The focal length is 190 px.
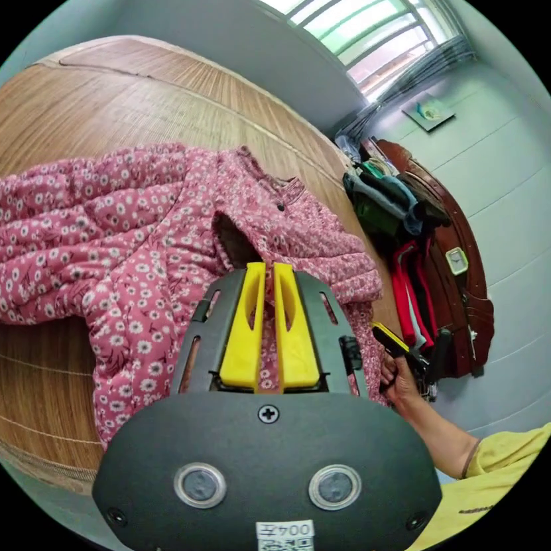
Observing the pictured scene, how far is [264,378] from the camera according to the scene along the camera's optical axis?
206 millimetres

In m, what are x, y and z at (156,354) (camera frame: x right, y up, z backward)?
(-0.100, -0.068, -0.131)

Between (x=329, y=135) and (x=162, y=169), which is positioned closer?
(x=162, y=169)

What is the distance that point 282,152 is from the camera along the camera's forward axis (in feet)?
1.942

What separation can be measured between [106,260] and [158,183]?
140 millimetres

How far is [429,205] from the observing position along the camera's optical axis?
31.65 inches

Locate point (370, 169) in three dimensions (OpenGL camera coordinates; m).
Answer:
(0.724, 0.790, -1.176)

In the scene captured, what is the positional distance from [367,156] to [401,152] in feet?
1.249

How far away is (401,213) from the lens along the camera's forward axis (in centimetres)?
80.6

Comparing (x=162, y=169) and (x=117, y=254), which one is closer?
(x=117, y=254)

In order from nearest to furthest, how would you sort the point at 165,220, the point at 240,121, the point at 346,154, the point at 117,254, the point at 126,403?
the point at 126,403, the point at 117,254, the point at 165,220, the point at 240,121, the point at 346,154

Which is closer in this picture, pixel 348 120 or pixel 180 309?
pixel 180 309

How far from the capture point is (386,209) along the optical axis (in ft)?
2.637

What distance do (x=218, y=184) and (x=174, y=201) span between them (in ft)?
0.295

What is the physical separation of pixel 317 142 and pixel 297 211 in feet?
3.232

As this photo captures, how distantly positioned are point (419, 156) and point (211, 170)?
2145 mm

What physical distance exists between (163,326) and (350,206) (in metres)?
0.951

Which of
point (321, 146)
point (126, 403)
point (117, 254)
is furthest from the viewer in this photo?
point (321, 146)

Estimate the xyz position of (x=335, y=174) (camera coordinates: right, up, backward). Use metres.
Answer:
(0.349, 0.579, -0.955)

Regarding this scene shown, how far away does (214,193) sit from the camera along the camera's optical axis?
27.0cm

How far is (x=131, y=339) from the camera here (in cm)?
12.2

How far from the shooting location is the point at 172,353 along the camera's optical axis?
0.482 feet

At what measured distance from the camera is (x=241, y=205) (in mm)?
298
